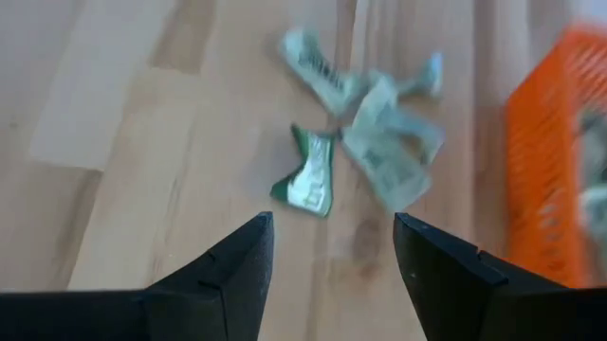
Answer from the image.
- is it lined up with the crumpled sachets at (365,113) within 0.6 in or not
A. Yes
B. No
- B
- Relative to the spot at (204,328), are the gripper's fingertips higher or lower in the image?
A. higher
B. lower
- A
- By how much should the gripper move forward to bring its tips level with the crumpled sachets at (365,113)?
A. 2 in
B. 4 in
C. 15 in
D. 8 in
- B
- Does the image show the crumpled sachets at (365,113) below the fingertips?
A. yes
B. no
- B
